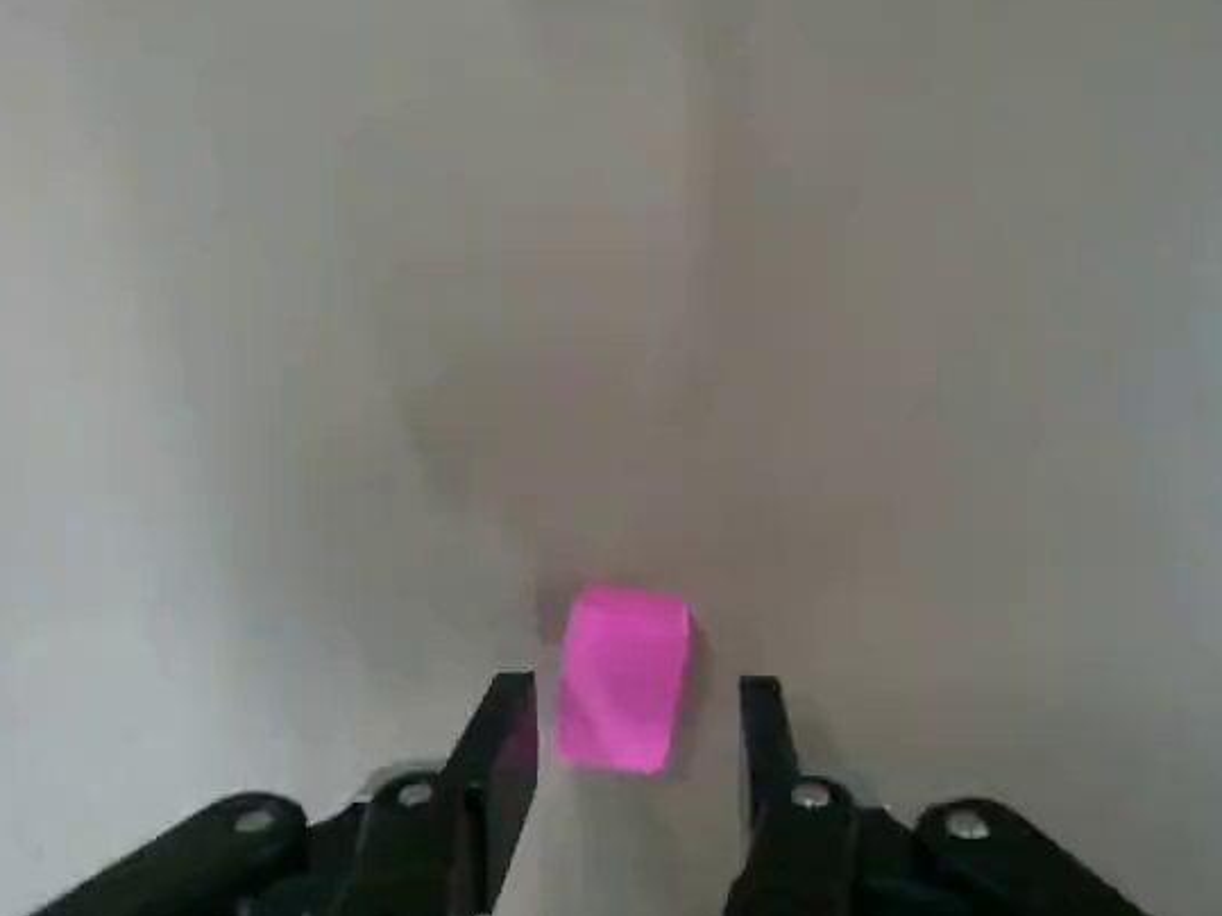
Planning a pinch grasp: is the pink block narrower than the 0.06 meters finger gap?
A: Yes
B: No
A

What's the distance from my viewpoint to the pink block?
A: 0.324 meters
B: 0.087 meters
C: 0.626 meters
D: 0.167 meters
D

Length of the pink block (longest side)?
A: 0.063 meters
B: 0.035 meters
B

